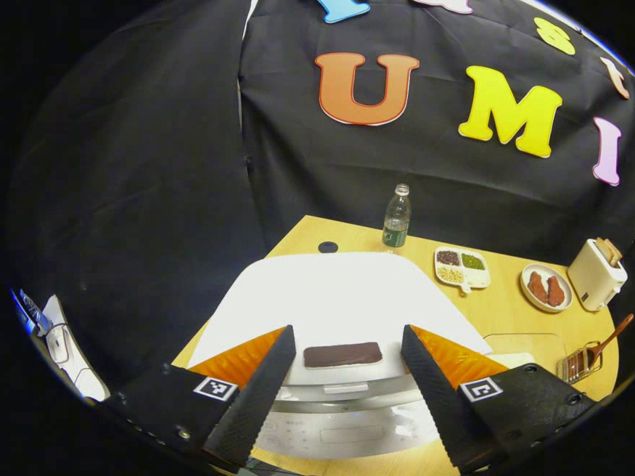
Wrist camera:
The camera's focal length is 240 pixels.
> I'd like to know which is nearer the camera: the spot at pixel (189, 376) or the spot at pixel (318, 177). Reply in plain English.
The spot at pixel (189, 376).
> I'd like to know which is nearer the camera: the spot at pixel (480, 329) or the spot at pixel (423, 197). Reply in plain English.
The spot at pixel (480, 329).
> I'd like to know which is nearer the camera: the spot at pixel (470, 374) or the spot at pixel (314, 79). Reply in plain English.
The spot at pixel (470, 374).
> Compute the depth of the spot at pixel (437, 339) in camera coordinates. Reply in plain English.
I'd say 11.6 centimeters.
